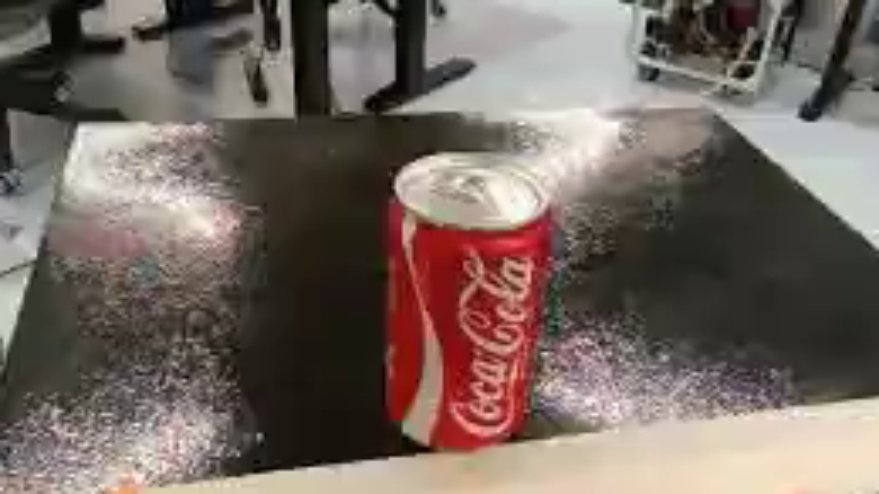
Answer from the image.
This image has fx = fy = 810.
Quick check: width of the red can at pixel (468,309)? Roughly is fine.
Approximately 6 cm
